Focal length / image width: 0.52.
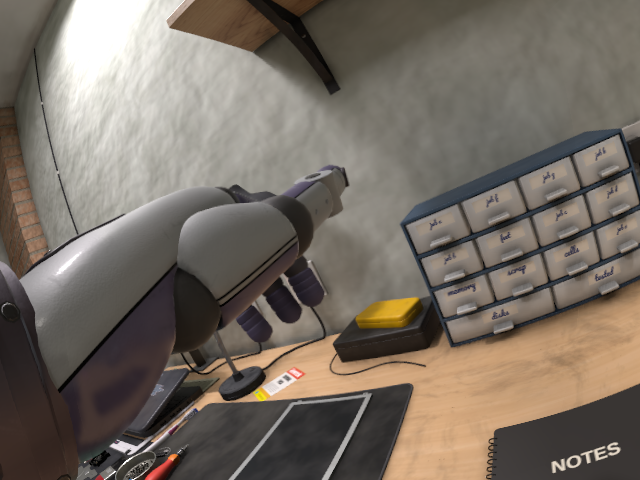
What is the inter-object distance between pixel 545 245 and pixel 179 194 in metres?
0.410

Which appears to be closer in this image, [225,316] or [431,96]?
[225,316]

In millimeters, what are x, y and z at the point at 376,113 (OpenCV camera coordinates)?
(103, -231, 573)

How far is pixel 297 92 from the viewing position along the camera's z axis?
62.3 cm

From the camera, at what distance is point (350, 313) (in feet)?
2.326

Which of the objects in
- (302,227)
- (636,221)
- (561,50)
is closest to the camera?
(302,227)

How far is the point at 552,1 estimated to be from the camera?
37.4 centimetres

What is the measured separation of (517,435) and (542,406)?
0.163 feet

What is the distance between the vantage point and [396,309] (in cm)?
51.3

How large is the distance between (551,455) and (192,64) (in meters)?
0.946

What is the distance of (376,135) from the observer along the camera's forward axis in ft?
1.919

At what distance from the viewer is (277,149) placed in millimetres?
676

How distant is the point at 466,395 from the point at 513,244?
19.0 centimetres

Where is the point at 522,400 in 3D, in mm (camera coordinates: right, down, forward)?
(203, 161, 265)

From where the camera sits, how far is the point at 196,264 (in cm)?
8.0

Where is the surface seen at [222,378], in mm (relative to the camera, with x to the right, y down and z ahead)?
(-238, 338, 741)

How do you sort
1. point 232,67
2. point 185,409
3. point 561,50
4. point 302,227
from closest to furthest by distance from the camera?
point 302,227, point 561,50, point 185,409, point 232,67

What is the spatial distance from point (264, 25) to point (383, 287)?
0.578 metres

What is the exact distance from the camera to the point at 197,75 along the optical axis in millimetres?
711

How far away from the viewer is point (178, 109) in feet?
2.500

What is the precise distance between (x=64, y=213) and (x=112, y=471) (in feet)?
4.078

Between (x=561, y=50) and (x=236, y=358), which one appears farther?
(x=236, y=358)
